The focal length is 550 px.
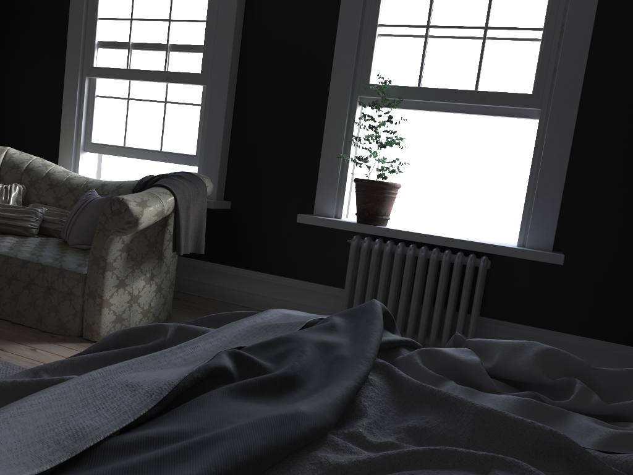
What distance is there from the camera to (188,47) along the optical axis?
491 centimetres

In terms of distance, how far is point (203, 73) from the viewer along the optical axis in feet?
15.9

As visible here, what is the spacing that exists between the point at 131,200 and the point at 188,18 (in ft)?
7.72

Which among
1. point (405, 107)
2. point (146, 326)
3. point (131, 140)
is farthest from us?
point (131, 140)

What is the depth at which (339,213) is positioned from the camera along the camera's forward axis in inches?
176

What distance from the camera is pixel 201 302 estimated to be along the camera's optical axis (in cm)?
485

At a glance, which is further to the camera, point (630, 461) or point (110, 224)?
point (110, 224)

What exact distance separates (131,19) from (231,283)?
263 centimetres

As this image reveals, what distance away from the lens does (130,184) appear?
4584 millimetres

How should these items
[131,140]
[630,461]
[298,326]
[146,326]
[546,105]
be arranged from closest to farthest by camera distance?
[630,461]
[146,326]
[298,326]
[546,105]
[131,140]

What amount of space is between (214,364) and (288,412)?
288 millimetres

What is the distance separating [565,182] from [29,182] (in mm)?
4424

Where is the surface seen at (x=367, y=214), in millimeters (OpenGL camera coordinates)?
(391, 262, -4201)

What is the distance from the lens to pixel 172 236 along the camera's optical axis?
13.1 feet

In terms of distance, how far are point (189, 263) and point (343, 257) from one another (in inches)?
59.5

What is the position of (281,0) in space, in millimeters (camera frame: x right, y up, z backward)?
(-296, 2100, -4652)

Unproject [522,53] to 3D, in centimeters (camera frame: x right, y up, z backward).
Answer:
(148, 140, -393)

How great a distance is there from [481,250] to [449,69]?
1.39 m

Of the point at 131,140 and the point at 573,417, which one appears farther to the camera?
the point at 131,140

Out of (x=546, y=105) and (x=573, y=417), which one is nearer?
(x=573, y=417)

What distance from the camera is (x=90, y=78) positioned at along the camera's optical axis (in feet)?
17.6

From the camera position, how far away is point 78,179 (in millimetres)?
4837

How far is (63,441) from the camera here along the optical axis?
2.88 ft
